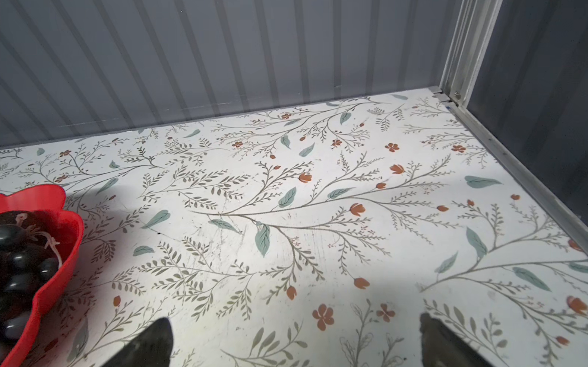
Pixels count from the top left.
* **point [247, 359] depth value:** 17.5 cm
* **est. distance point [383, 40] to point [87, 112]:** 53.7 cm
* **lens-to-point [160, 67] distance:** 42.6 cm
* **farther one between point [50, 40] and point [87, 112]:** point [87, 112]
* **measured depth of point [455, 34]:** 39.4 cm
